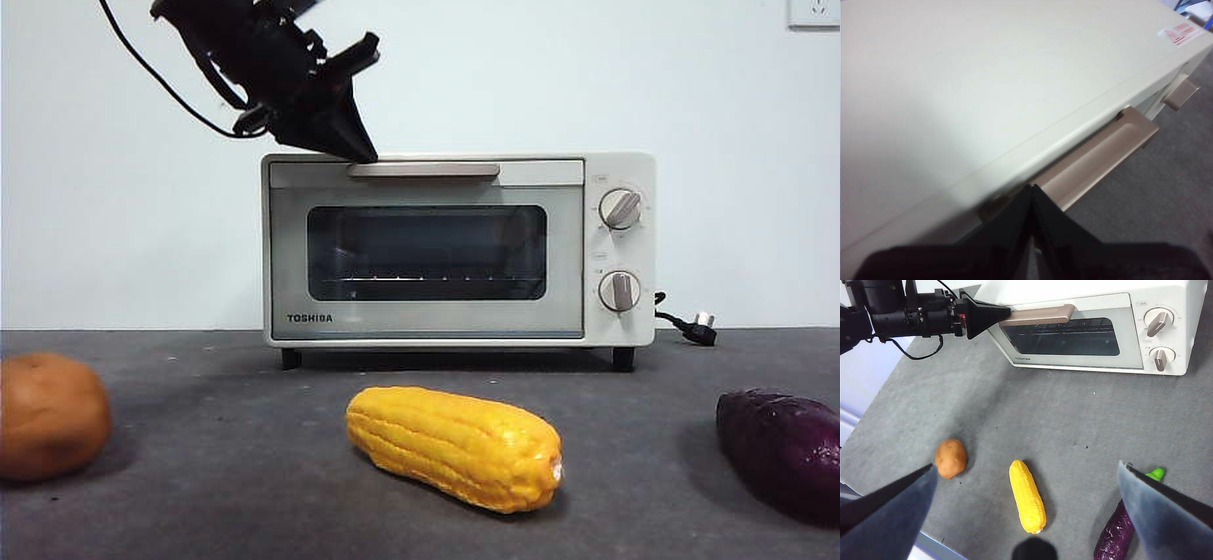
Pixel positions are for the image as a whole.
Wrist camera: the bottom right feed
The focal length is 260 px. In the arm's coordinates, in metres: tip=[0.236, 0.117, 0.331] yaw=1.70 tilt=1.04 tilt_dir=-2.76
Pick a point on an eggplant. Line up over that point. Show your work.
Eggplant: pixel (1119, 536)
Where the gripper would land: (1113, 554)
Gap right in the picture ≈ 0.013 m
Gap up in the picture ≈ 0.022 m
Picture right, in the arm's axes = (cos(yaw), sin(yaw)) = (cos(1.70), sin(1.70)) = (-0.129, 0.992)
Picture up, in the arm's axes = (-sin(yaw), cos(yaw)) = (-0.992, -0.129)
Move = gap right · picture right + gap up · picture up = 0.013 · (-0.129, 0.992) + 0.022 · (-0.992, -0.129) = (-0.024, 0.010) m
Goal = tip + move = (0.236, 0.117) + (-0.024, 0.010) = (0.212, 0.127) m
Length of the move = √((-0.024)² + 0.010²) = 0.026 m
Lined up before moving (within 0.02 m)? 0.026 ≥ 0.02, so no
